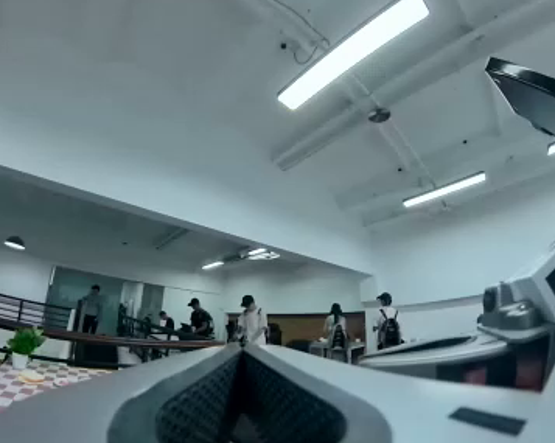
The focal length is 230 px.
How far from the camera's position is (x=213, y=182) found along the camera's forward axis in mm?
2581

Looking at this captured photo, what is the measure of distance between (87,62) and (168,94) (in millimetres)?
1025

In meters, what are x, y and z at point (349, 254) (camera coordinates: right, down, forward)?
(1.282, 0.575, 4.166)

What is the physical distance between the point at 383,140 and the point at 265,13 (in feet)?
7.814

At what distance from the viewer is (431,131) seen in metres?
2.987

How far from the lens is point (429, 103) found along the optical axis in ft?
8.552

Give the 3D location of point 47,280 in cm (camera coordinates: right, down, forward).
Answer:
(-611.6, 160.3, 438.5)

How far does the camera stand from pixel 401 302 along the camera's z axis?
4.198 meters

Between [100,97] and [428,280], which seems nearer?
[100,97]

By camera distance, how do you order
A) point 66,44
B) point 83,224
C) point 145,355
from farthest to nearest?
point 83,224
point 145,355
point 66,44

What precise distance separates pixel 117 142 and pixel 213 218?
1.261m

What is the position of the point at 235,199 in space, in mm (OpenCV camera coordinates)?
(-491, -260, 2726)

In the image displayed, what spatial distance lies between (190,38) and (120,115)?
1.101 meters

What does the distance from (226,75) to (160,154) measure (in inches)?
46.80

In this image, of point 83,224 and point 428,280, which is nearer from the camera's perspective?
point 428,280

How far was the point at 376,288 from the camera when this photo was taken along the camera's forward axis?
178.33 inches

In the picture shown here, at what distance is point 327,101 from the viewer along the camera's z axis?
2.745 metres

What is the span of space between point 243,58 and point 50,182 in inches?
88.73

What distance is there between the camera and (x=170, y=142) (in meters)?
2.322

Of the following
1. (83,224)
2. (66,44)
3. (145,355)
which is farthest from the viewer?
(83,224)

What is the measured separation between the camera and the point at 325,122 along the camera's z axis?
3.018 meters

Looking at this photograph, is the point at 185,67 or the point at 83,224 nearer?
the point at 185,67

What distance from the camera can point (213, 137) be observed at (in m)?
2.770
